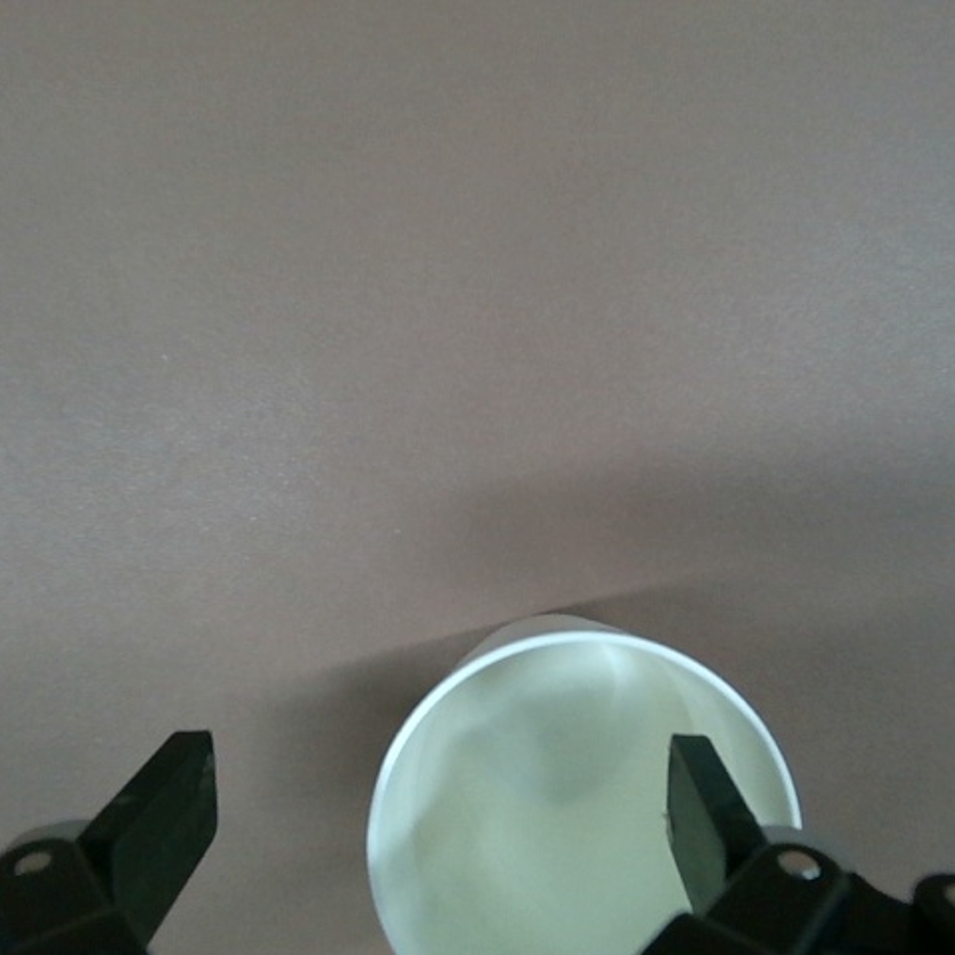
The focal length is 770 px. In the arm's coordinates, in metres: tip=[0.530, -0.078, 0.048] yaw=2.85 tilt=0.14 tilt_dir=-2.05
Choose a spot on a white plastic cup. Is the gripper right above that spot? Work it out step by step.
White plastic cup: pixel (516, 816)
Where the gripper would land: (448, 723)
Gap right in the picture ≈ 0.018 m
Gap up in the picture ≈ -0.025 m
Picture right, in the arm's axes = (cos(yaw), sin(yaw)) = (cos(2.85), sin(2.85)) = (-0.958, 0.287)
Picture up, in the arm's axes = (-sin(yaw), cos(yaw)) = (-0.287, -0.958)
Move = gap right × picture right + gap up × picture up = 0.018 × (-0.958, 0.287) + (-0.025) × (-0.287, -0.958) = (-0.010, 0.029) m
New position = tip + move = (0.530, -0.078) + (-0.010, 0.029) = (0.520, -0.049) m
Distance to move = √((-0.010)² + 0.029²) = 0.031 m
Lined up (within 0.02 m)? 0.031 ≥ 0.02, so no
